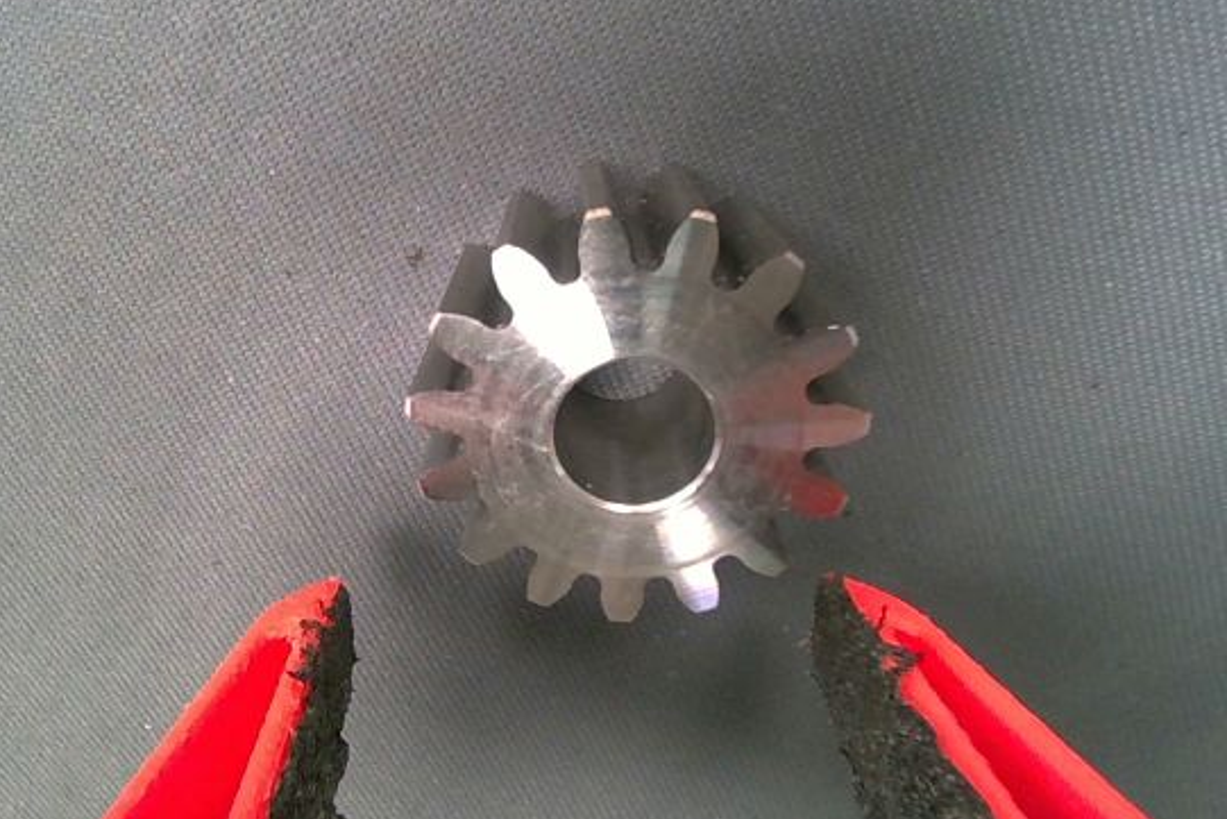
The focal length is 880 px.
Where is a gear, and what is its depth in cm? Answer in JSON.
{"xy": [633, 423], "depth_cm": 9.8}
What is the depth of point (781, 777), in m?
0.128
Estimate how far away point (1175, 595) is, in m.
0.112
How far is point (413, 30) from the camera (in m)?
0.091
